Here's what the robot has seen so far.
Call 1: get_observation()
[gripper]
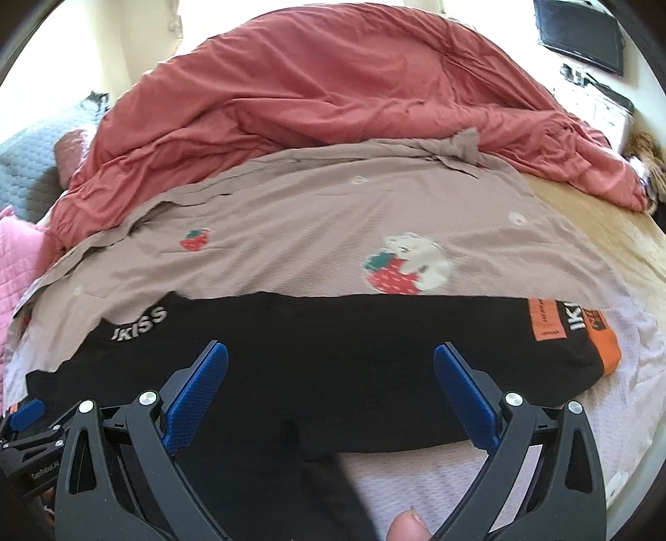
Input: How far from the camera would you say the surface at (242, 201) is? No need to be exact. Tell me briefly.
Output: Roughly 40 cm.
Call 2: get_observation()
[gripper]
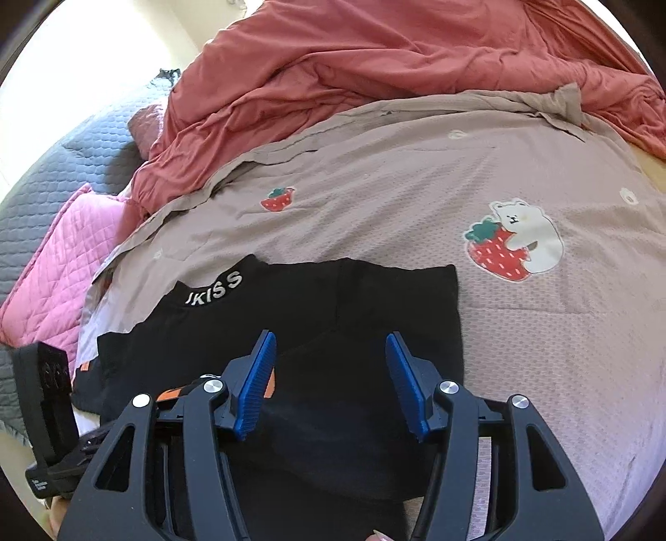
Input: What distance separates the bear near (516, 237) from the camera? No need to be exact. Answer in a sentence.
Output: It's roughly 18 cm from the lens.
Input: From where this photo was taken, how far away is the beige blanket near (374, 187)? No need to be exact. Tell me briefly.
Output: 29 cm.
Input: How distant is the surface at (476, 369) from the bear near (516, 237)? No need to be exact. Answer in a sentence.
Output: That's roughly 12 cm.
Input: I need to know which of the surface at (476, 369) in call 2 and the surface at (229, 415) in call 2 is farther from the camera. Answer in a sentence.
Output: The surface at (476, 369) in call 2 is further.
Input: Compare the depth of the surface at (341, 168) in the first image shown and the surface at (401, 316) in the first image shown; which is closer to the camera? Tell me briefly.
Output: Closer: the surface at (401, 316) in the first image shown
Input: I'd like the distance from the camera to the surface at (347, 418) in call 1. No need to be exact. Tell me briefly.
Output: 16 cm.
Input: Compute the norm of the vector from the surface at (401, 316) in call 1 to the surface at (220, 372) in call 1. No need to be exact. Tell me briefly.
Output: 17 cm
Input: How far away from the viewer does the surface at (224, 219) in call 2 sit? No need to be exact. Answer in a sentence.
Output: I'd say 39 cm.
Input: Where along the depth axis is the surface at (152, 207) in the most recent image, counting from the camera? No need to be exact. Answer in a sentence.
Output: It's roughly 56 cm from the lens.
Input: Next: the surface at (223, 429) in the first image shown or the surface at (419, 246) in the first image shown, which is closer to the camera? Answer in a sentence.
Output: That's the surface at (223, 429) in the first image shown.
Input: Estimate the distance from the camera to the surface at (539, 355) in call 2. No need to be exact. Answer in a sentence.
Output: It's 13 cm away.
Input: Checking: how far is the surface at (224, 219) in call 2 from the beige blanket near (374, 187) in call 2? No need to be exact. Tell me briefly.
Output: Close to 25 cm.
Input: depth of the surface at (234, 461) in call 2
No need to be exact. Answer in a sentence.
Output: The depth is 16 cm.
